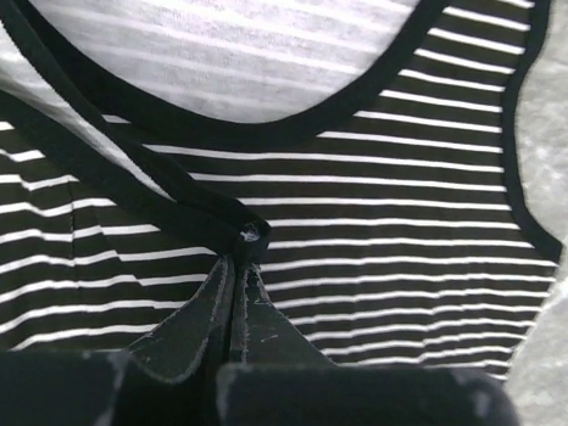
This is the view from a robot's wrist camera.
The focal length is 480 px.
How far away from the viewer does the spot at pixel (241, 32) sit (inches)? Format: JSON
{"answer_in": 6.8}
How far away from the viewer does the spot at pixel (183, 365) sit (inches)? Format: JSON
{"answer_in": 2.8}
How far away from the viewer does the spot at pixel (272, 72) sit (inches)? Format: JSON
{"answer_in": 7.2}
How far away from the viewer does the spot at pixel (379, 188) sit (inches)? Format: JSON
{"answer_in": 8.6}
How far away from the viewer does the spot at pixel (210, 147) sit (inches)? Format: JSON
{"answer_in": 7.1}
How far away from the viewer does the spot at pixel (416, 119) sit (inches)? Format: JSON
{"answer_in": 8.5}
